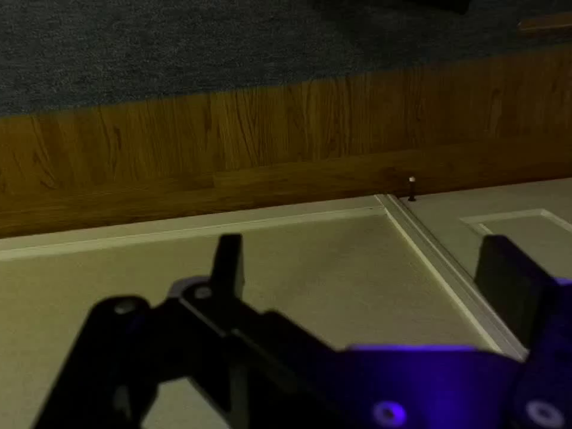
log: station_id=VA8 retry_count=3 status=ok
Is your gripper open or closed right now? Your gripper is open, with its two dark fingers apart.
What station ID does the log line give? VA8
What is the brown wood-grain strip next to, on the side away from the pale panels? The dark carpet
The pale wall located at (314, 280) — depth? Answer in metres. 1.01 metres
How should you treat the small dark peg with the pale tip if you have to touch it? Touch it gently and don't pull hard, as it may be fixed in place.
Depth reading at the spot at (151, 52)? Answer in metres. 1.17 metres
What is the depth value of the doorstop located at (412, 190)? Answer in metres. 1.40 metres
